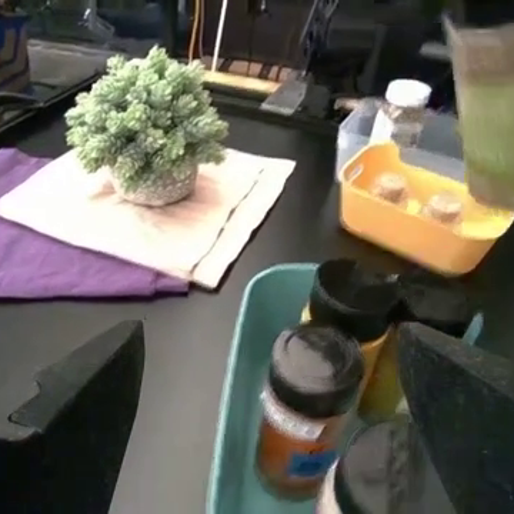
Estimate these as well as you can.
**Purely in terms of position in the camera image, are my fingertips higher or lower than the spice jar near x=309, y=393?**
higher

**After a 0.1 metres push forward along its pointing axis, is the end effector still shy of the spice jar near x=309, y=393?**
nope

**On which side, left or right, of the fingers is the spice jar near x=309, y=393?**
right

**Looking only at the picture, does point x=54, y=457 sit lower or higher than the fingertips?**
lower

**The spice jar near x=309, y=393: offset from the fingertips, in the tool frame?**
right: 0.030 metres, down: 0.069 metres, forward: 0.076 metres

